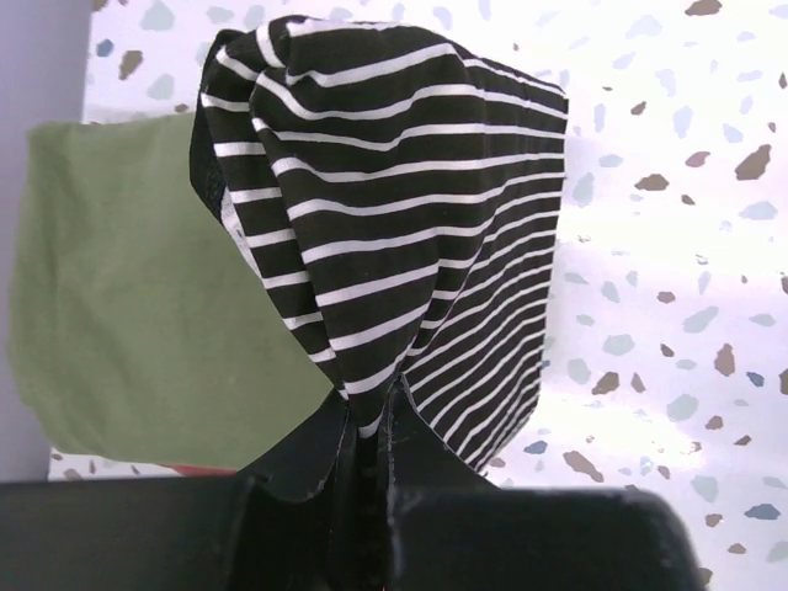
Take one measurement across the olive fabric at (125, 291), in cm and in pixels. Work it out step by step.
Physical size ≈ 24.3 cm
Endpoints: (41, 127), (214, 465)
Apparent size = sqrt((214 - 41)^2 + (465 - 127)^2) = 380 px
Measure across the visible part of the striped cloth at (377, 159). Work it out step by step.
Physical size ≈ 8.7 cm
Endpoints: (349, 399), (393, 24)
Apparent size = sqrt((393 - 349)^2 + (399 - 24)^2) = 378 px
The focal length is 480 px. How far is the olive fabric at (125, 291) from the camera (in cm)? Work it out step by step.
Distance from the camera = focal length * physical size / apparent size = 480 * 24.3 / 380 = 30.7 cm
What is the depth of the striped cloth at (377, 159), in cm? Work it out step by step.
Distance from the camera = focal length * physical size / apparent size = 480 * 8.7 / 378 = 11.0 cm
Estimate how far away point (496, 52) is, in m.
0.314
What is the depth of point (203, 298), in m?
0.287
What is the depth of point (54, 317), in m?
0.300
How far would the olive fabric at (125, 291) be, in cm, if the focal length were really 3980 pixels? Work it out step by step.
Distance from the camera = focal length * physical size / apparent size = 3980 * 24.3 / 380 = 254.5 cm
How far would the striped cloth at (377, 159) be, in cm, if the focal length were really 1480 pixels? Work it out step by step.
Distance from the camera = focal length * physical size / apparent size = 1480 * 8.7 / 378 = 34.1 cm
